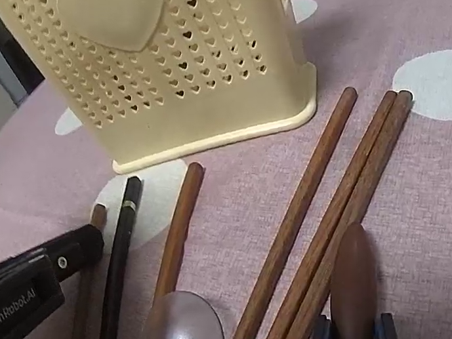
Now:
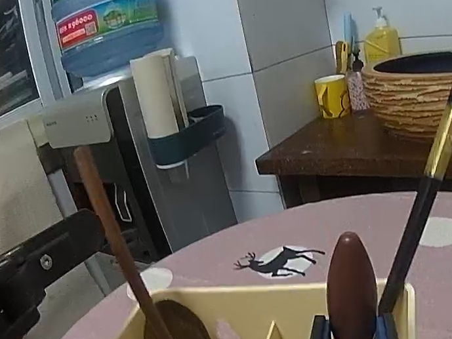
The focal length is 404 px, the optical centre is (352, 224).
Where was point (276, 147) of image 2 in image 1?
out of view
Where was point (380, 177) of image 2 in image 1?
out of view
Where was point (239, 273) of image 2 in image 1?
hidden
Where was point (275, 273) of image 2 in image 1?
hidden
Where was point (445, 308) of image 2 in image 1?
out of view
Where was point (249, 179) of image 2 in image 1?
out of view
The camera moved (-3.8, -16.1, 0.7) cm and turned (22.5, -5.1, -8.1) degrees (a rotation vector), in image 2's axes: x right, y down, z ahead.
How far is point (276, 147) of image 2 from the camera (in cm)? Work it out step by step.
Same point in image 1: out of view, so can't triangulate
Depth ≈ 90.4 cm
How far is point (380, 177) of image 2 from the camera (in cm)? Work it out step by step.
Same point in image 1: out of view, so can't triangulate
Depth ≈ 78.9 cm
